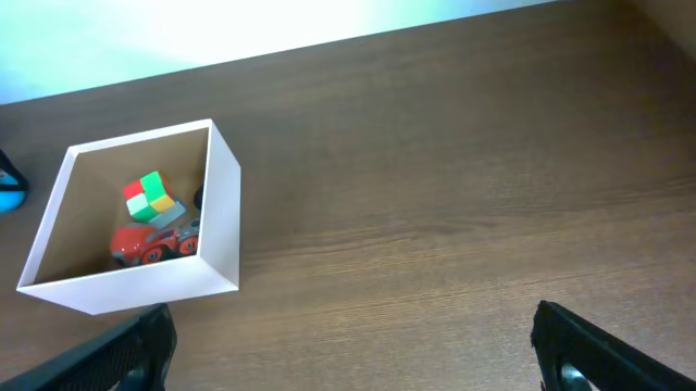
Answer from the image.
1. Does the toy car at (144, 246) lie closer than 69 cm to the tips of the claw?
Yes.
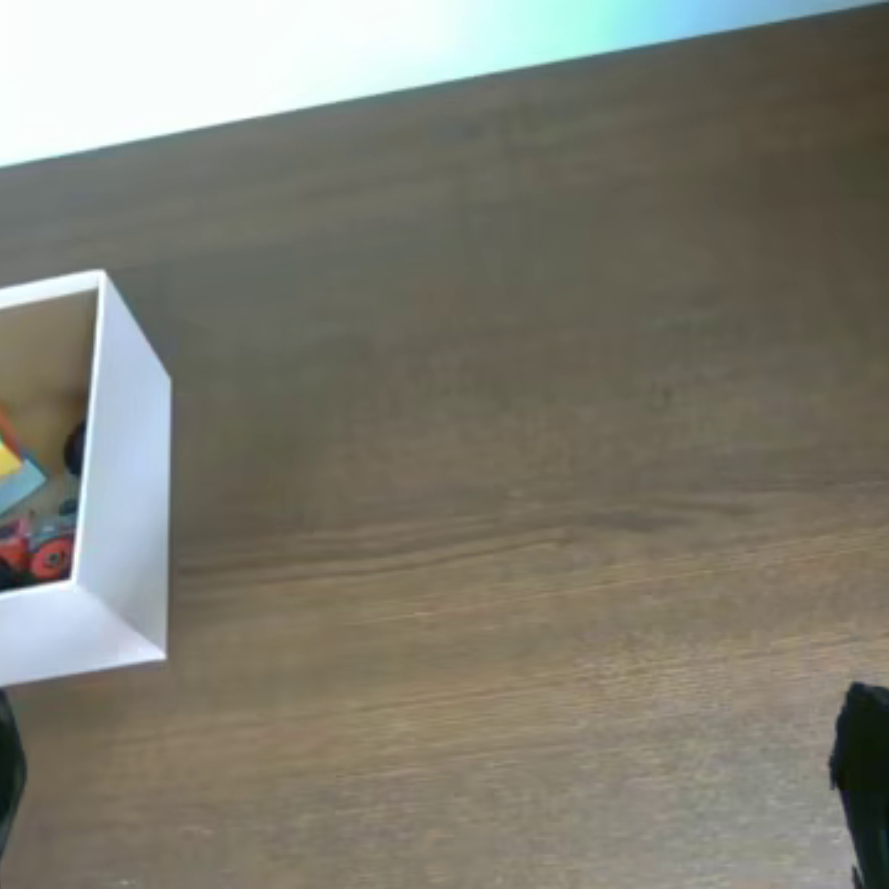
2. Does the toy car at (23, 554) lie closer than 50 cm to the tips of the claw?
Yes.
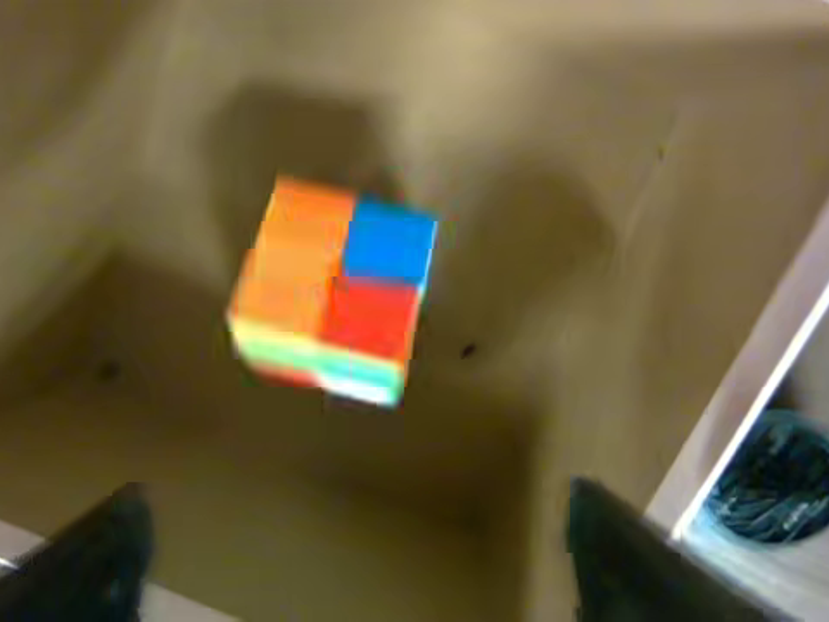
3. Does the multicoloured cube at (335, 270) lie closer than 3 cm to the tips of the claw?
No.
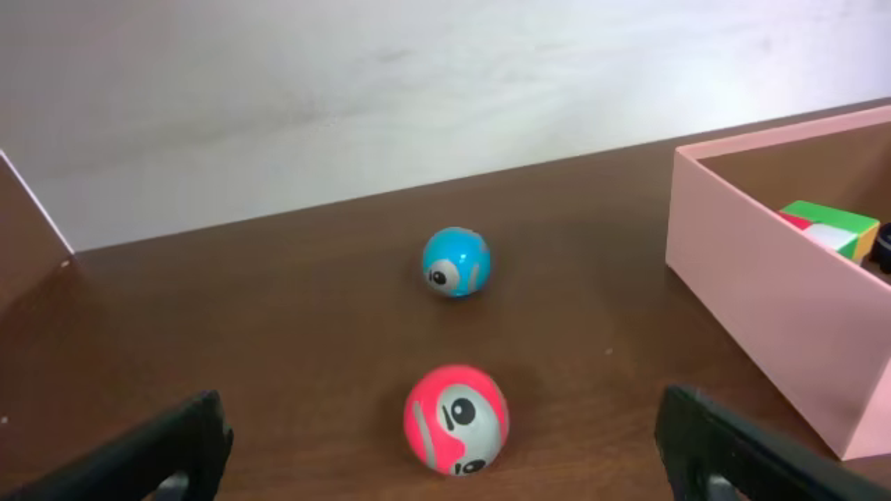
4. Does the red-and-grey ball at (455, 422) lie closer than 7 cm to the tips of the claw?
No.
